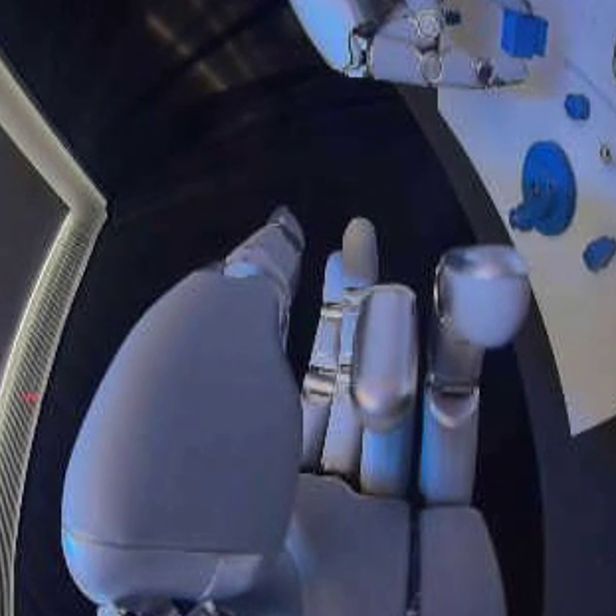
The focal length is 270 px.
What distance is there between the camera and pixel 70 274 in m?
1.12

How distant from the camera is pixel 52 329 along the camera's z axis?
0.99 meters

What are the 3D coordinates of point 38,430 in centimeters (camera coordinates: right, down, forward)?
(-130.9, 49.3, 84.3)

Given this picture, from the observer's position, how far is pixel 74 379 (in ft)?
2.94

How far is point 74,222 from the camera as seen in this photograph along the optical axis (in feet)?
3.85

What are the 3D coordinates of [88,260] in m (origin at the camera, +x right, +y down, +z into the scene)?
(-1.280, -0.237, 1.239)

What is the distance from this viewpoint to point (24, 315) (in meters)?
0.86

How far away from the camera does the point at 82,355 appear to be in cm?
93.3

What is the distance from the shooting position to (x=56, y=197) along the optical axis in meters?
1.07

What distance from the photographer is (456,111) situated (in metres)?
0.31

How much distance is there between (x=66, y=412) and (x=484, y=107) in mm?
1487

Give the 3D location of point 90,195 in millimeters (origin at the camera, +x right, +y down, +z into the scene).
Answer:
(-1351, -593, 1290)

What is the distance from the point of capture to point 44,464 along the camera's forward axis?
2.496ft
